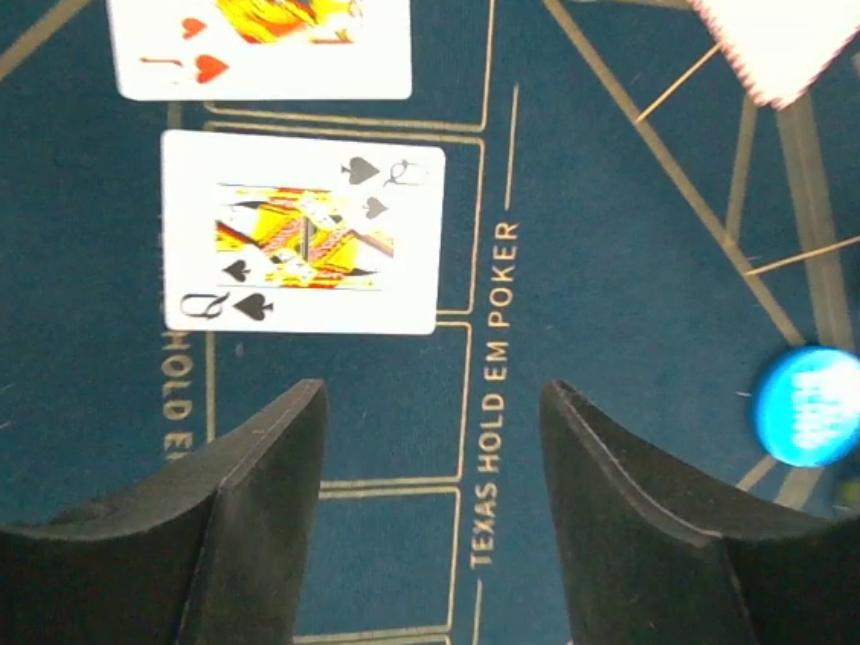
Suppose the blue disc stays put and the gripper edges left from the camera's view. Does the gap between them shrink? Format: JSON
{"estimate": "no"}
Moving the center of a region of interest from the blue disc over to the top card at x=255, y=16, is the horizontal move to the left or right? Format: JSON
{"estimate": "left"}
To centre the top card at x=255, y=16, which direction would be counterproductive to pan, left or right? Format: JSON
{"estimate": "right"}
